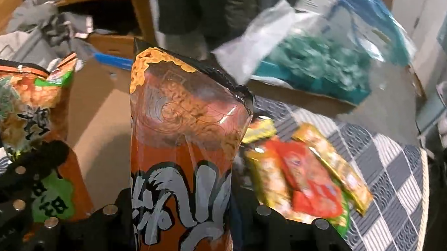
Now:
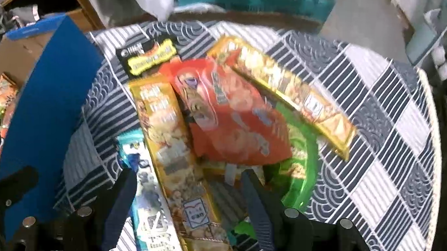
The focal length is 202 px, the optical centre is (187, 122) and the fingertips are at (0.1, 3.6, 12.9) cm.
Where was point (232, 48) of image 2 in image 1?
[310, 134]
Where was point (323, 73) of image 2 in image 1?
[358, 156]
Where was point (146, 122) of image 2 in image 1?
[266, 186]
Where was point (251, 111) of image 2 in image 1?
[325, 184]
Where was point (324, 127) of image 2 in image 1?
[355, 195]
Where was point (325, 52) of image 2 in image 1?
[361, 140]
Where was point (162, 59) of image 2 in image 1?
[265, 135]
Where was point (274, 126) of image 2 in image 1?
[337, 196]
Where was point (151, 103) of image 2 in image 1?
[269, 173]
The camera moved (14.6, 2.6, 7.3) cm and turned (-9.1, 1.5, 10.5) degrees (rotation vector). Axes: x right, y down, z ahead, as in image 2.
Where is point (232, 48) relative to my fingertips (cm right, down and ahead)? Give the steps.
Same point in image 1: (310, 134)
Lens distortion: too large to triangulate
Estimated depth ~ 23.2 cm
Right of the camera ~ 5.5 cm
Down from the camera ~ -9.1 cm
Offset = (right, down, depth) - fingertips = (5.5, -9.1, 23.2) - (0.1, 3.6, 12.9) = (5.4, -12.7, 10.3) cm
Would closing now pinch that exact spot? no
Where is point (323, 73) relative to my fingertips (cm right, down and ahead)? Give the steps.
Same point in image 1: (358, 156)
Lens distortion: too large to triangulate
Estimated depth ~ 22.9 cm
Right of the camera ~ 18.9 cm
Down from the camera ~ -6.8 cm
Offset = (right, down, depth) - fingertips = (18.9, -6.8, 22.9) - (0.1, 3.6, 12.9) = (18.8, -10.4, 10.0) cm
Would closing now pinch that exact spot? no
